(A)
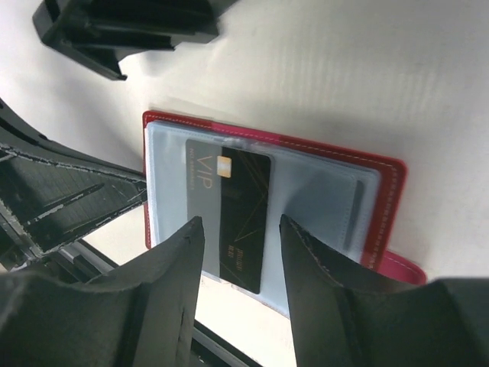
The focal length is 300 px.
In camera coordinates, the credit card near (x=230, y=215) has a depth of 0.173 m.
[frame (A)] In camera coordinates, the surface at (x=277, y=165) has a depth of 0.146 m.
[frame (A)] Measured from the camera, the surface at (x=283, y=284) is 0.167 m away.
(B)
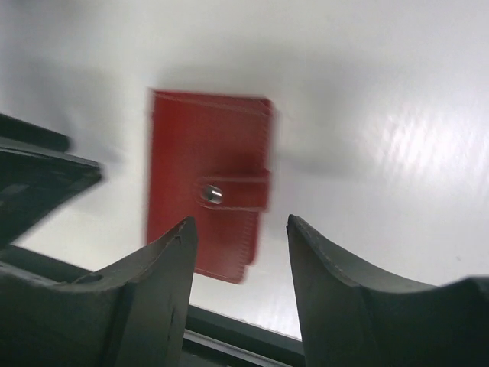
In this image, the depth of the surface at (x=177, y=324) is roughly 0.105 m.
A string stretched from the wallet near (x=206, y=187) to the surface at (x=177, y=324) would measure 0.088 m.
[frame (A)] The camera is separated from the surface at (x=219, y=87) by 0.158 m.
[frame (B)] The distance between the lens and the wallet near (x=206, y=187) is 0.179 m.
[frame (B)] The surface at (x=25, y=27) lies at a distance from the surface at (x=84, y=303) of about 0.246 m.
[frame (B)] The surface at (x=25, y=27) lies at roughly 0.210 m from the camera.
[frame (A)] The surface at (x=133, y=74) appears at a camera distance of 0.196 m.
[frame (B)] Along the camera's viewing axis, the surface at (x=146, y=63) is 0.194 m out.
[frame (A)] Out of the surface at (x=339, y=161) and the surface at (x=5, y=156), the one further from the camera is the surface at (x=5, y=156).
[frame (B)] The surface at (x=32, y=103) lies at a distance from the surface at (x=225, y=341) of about 0.226 m.
